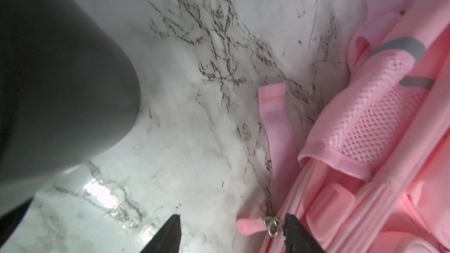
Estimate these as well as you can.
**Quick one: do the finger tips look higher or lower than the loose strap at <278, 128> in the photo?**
Lower

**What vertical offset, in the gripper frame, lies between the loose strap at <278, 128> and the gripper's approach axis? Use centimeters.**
1.7 cm up

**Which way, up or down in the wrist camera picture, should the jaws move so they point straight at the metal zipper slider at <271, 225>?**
Down

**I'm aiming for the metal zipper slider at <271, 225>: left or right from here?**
Right

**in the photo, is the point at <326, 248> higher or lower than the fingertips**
Lower

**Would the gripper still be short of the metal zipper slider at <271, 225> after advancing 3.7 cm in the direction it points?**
No

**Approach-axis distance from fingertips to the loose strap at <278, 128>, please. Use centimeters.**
7.0 cm

